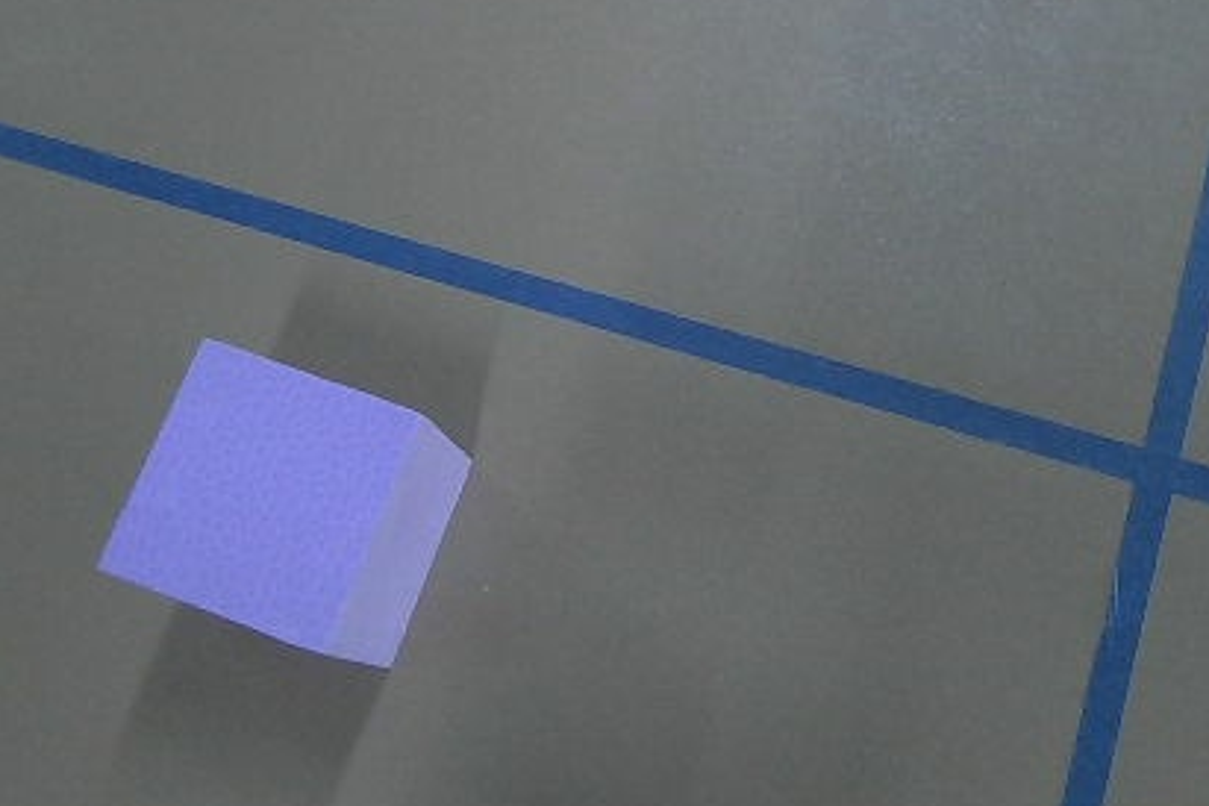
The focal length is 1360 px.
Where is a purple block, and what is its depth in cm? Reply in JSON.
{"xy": [286, 501], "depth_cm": 32.5}
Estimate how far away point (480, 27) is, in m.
0.427
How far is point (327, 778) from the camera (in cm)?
36.5
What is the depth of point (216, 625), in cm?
37.9
